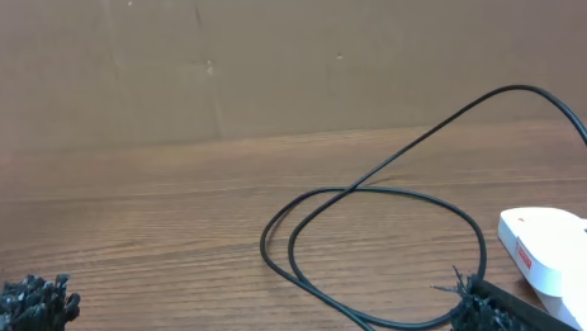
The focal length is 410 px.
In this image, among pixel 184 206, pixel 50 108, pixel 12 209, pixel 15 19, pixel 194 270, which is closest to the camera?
pixel 194 270

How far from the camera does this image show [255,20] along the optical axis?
549 mm

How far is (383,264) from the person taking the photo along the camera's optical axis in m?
0.364

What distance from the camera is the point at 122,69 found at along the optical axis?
1.932 feet

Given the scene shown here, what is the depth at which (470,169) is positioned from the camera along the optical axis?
0.484m

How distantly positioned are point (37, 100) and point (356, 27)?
0.501 metres

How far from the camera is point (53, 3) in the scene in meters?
0.552

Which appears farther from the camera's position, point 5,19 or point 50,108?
point 50,108

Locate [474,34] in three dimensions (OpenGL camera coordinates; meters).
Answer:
(0.234, 0.170, -0.541)

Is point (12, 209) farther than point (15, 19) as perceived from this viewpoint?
No

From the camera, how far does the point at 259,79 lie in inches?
23.01

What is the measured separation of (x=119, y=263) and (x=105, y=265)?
14 mm

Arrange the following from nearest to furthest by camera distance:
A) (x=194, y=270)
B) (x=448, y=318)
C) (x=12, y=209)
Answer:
(x=448, y=318) → (x=194, y=270) → (x=12, y=209)

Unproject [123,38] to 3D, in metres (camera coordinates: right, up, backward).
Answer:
(-0.245, 0.183, -0.569)

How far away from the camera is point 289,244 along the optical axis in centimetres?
39.6

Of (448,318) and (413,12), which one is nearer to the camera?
(448,318)

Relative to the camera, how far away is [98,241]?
43.0 cm

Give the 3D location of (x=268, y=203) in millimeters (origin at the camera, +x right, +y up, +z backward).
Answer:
(-29, -42, -464)

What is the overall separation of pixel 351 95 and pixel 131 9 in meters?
0.333

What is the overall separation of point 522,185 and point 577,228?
0.127 metres

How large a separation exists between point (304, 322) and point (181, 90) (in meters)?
0.403

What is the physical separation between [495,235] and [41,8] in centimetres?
63.9

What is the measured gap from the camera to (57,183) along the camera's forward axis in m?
0.560
